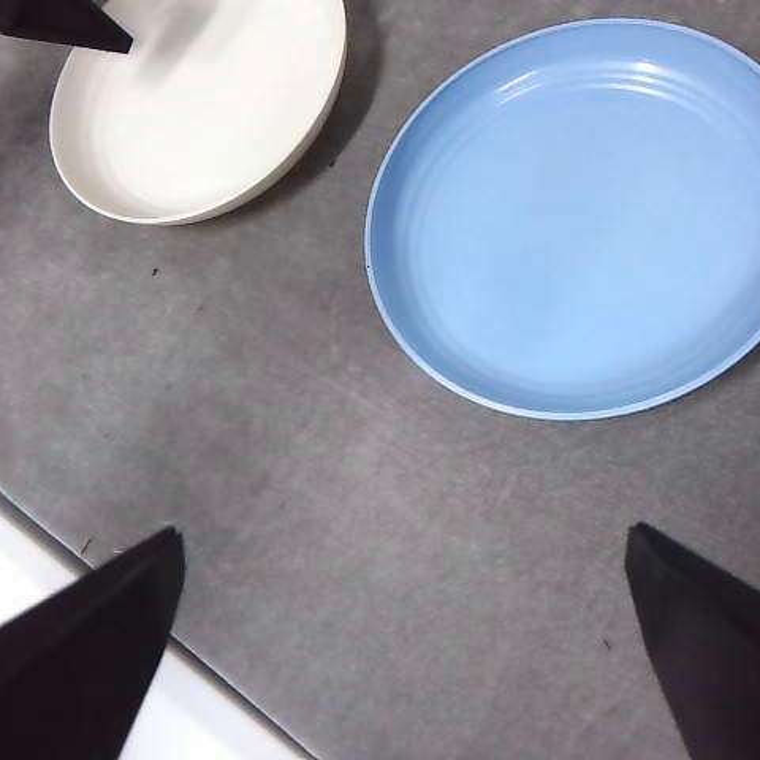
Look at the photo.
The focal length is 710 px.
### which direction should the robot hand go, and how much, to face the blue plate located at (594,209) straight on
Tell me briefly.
Approximately 90 mm to the right and 23 mm up.

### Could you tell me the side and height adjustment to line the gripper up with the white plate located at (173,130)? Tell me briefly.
It needs 141 mm to the left and 55 mm up.

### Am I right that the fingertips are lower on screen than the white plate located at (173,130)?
Yes.

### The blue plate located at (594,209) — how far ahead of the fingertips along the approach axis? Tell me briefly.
Looks like 243 mm.

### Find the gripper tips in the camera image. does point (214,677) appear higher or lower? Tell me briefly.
In the camera image, point (214,677) appears lower than the gripper tips.

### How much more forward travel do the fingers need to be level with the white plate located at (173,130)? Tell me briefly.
That'd be 357 mm.

